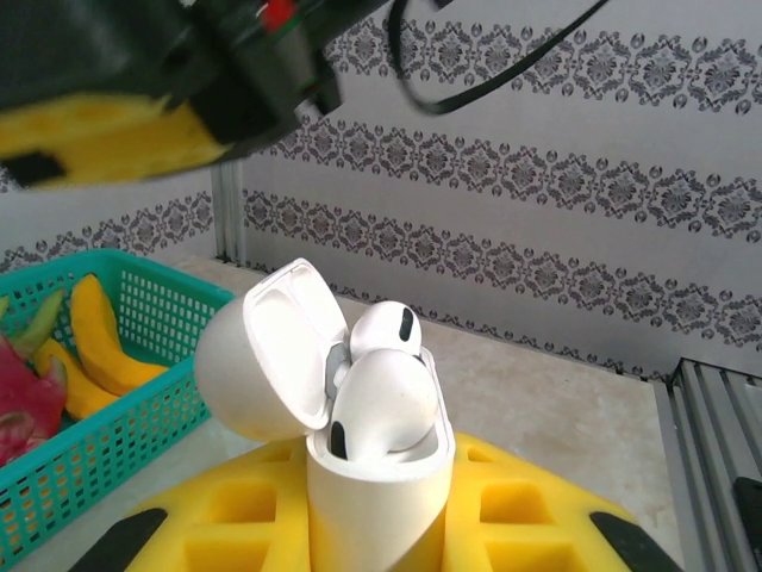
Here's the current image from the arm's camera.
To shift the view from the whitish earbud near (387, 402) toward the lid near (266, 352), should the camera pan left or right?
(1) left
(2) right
(1) left
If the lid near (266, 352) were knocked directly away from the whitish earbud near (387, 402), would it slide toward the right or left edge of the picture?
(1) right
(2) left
(2) left
